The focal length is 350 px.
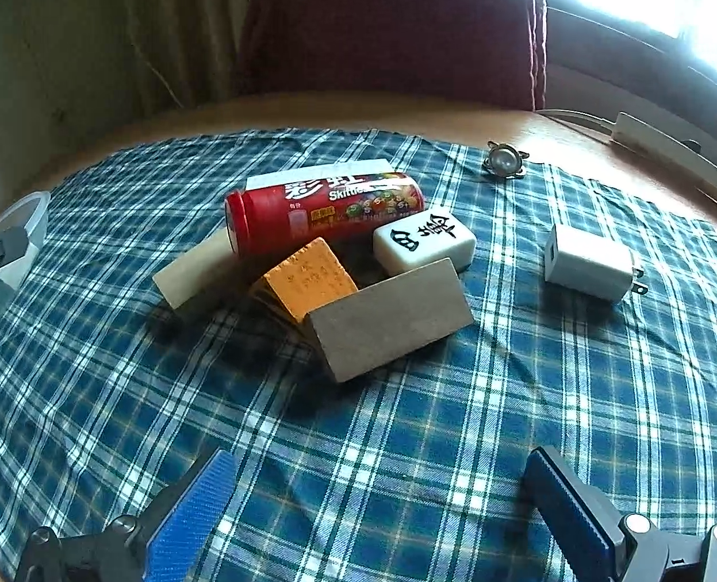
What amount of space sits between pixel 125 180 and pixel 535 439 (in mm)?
390

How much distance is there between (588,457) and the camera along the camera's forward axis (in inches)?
3.87

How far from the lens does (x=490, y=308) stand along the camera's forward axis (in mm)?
149

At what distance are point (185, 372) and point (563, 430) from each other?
0.153 metres

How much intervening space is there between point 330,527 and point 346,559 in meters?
0.012

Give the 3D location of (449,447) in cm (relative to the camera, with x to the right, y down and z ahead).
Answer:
(3.1, 5.2, 10.8)

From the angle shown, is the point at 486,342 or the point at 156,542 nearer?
the point at 156,542

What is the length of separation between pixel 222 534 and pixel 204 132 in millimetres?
388

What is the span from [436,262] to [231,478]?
0.353 feet

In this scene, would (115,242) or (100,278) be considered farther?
(115,242)

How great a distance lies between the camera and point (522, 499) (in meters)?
0.092

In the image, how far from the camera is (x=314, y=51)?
1.501 feet

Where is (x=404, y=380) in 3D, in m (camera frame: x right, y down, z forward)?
(0.017, 0.033, 0.127)

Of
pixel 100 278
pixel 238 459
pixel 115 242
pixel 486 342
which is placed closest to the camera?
pixel 238 459

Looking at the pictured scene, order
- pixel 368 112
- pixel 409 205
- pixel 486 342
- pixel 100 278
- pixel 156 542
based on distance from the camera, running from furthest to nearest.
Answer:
pixel 368 112, pixel 100 278, pixel 409 205, pixel 486 342, pixel 156 542

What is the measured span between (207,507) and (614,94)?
0.741 metres

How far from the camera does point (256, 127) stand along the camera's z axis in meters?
0.332

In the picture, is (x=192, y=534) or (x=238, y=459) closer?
(x=192, y=534)

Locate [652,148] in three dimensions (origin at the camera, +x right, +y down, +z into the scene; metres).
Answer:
(0.338, -0.190, 0.287)

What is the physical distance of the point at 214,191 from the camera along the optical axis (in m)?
0.235

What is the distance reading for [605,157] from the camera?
292mm

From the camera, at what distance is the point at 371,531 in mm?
90

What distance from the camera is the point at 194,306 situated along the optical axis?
0.148 m
